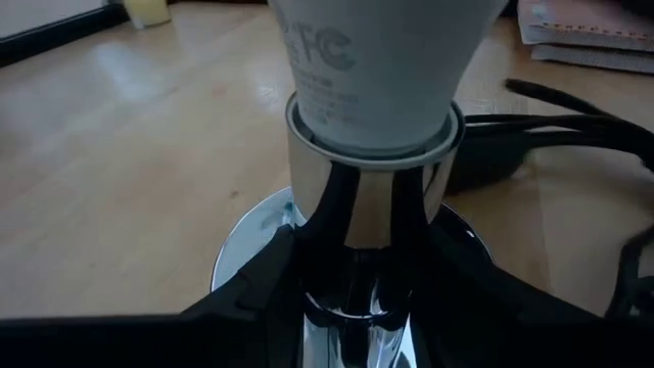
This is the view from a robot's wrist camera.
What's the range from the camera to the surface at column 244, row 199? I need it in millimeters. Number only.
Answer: 161
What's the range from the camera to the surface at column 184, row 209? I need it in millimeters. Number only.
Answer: 158
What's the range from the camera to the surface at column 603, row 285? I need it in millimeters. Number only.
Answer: 121
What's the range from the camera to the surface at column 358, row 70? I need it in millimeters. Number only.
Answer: 58
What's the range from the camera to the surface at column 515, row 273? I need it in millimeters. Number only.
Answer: 127
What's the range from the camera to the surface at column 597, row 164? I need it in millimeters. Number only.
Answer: 172
